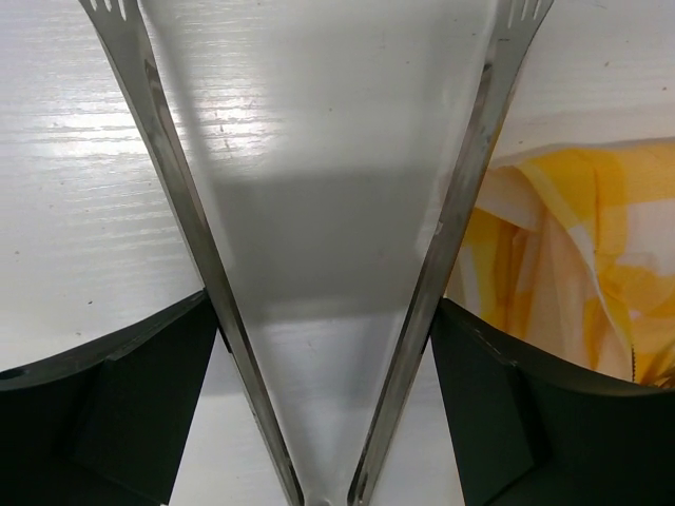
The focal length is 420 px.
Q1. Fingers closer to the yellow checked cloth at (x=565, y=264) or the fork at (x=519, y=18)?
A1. The yellow checked cloth

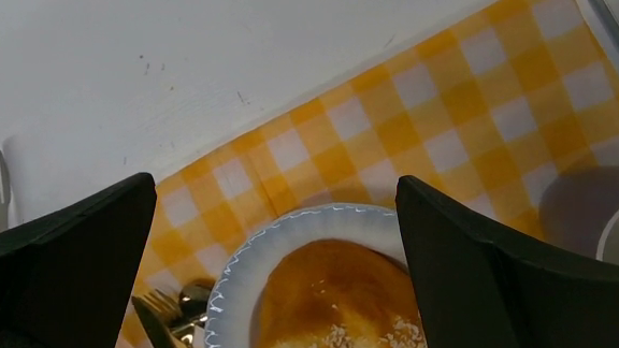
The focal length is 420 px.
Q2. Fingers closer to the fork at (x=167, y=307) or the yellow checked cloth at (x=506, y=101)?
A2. The yellow checked cloth

